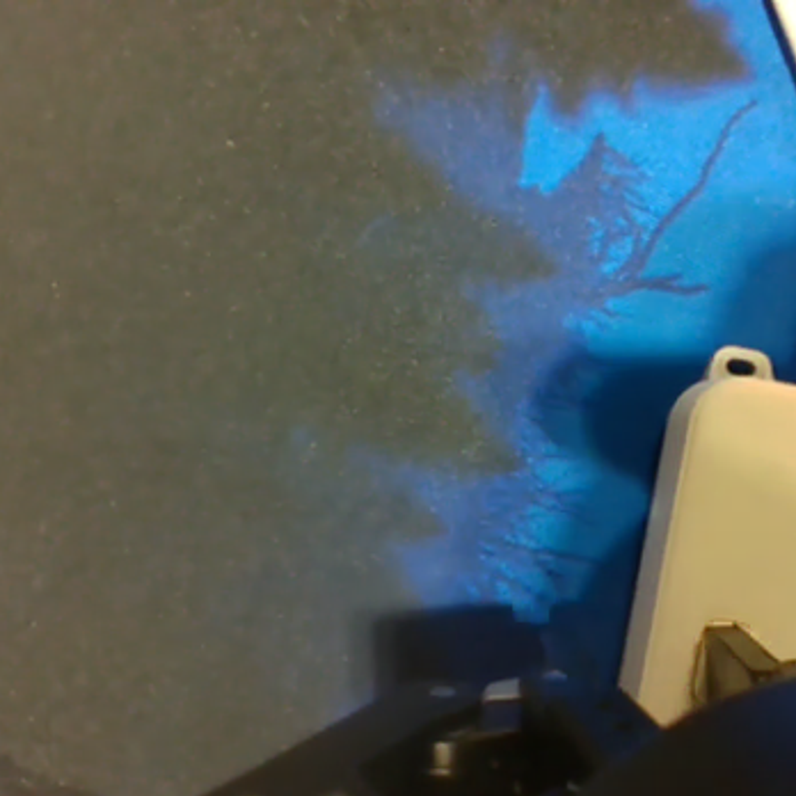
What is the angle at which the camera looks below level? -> About 88°.
